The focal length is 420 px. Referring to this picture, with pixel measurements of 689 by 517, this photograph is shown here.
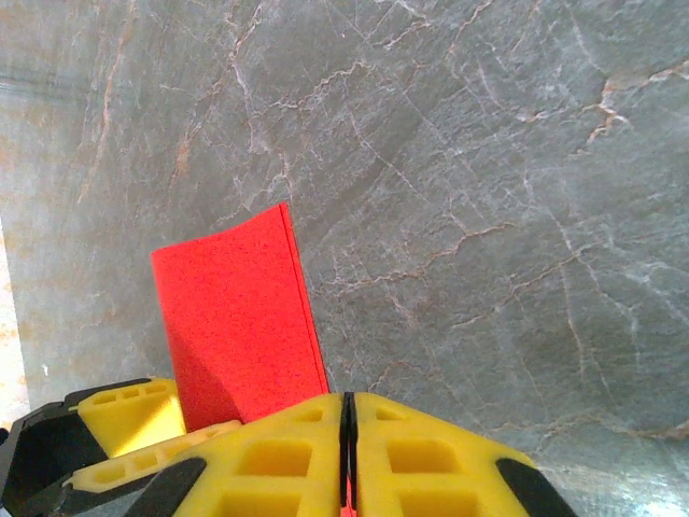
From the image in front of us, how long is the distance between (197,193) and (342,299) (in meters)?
0.107

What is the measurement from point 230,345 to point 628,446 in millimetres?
151

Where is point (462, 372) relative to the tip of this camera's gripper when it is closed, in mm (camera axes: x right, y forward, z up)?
(32, 27, 2)

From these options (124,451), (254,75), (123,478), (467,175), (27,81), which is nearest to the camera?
(467,175)

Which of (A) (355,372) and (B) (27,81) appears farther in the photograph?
(B) (27,81)

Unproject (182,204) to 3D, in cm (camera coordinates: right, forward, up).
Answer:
(-8.8, 22.3, 2.7)

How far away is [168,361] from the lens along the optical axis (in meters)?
0.254

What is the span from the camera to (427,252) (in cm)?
12.4

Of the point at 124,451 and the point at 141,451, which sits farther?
the point at 124,451

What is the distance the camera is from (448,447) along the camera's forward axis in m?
0.069

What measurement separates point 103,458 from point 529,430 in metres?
0.198

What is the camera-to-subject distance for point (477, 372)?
11.7cm

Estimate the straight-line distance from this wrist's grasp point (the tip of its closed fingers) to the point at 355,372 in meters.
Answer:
0.056

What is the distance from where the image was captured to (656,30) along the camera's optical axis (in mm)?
84

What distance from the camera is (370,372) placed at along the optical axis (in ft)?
0.471

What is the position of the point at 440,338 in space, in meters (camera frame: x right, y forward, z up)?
(0.027, 0.124, -0.025)

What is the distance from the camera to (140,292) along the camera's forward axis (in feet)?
0.893

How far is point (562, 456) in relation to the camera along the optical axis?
10.3cm

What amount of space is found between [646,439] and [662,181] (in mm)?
56

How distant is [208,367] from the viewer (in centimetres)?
20.0

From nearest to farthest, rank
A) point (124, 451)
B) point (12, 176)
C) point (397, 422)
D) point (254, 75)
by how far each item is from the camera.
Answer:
point (397, 422), point (254, 75), point (124, 451), point (12, 176)

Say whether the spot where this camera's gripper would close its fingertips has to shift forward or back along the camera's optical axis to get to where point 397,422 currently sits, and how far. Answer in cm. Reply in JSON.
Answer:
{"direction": "back", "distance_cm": 1.8}

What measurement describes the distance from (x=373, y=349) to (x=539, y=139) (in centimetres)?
8.2

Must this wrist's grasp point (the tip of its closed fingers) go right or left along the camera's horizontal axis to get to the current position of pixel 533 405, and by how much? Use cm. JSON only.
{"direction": "right", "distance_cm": 4.7}

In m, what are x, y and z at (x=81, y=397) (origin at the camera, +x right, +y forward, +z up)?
(-0.135, 0.210, -0.072)

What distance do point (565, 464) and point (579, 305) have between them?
0.132 feet

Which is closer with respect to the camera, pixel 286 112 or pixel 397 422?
pixel 397 422
